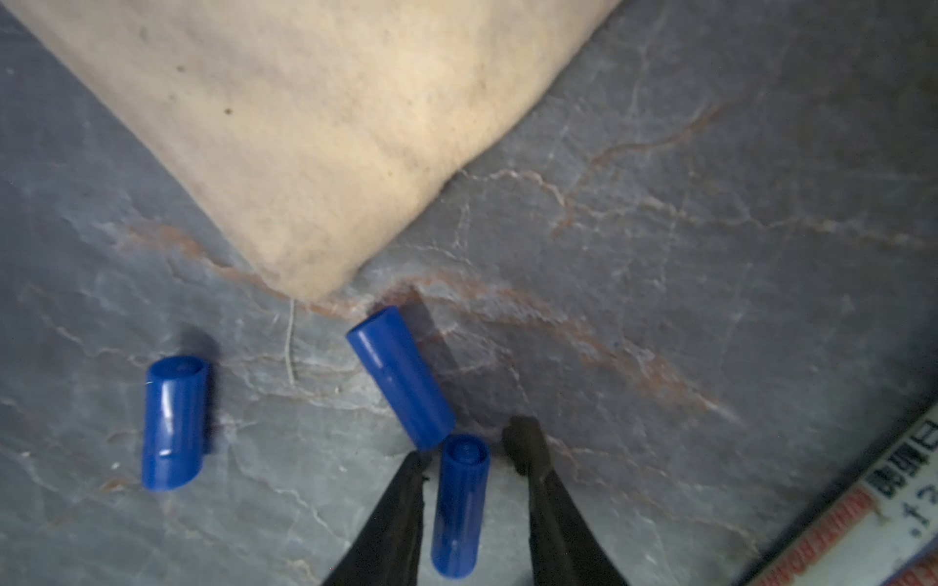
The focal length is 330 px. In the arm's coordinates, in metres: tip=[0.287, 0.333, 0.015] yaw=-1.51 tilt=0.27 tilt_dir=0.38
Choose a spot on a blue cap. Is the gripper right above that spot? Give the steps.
Blue cap: pixel (458, 506)
Spot straight below the gripper: (471, 469)
Offset right in the image ≈ -0.003 m
Offset up in the image ≈ -0.005 m
Image right, in the arm's axes = (cos(yaw), sin(yaw)) = (cos(-1.51), sin(-1.51)) = (0.061, -0.998)
Image up, in the arm's axes = (-sin(yaw), cos(yaw)) = (0.998, 0.061)
Move = offset right × image right + offset up × image up = -0.003 × (0.061, -0.998) + (-0.005) × (0.998, 0.061) = (-0.005, 0.003) m
New position = tip + move = (0.287, 0.333) + (-0.005, 0.003) = (0.282, 0.336) m
Length of the move = √((-0.005)² + 0.003²) = 0.006 m
Lined up (within 0.02 m)? 0.006 < 0.02, so yes
